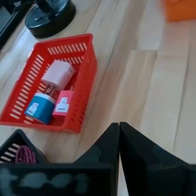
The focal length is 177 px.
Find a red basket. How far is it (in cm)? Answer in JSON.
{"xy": [51, 87], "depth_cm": 28.9}
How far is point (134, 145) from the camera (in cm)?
7.4
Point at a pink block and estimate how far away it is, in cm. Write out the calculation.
Position in the image: (58, 75)
Edge pixels: (50, 87), (67, 62)
Size in pixels = sqrt((67 - 50)^2 + (87 - 62)^2) = 30 px
Actual size: about 5.1 cm
Depth = focal length * actual size / size in pixels = 177 * 5.1 / 30 = 30.1 cm
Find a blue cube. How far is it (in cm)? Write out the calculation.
Position in the image: (40, 106)
Edge pixels: (36, 119), (47, 95)
Size in pixels = sqrt((47 - 36)^2 + (119 - 95)^2) = 26 px
Actual size: about 4.0 cm
Depth = focal length * actual size / size in pixels = 177 * 4.0 / 26 = 27.2 cm
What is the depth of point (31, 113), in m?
0.257
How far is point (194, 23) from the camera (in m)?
0.283
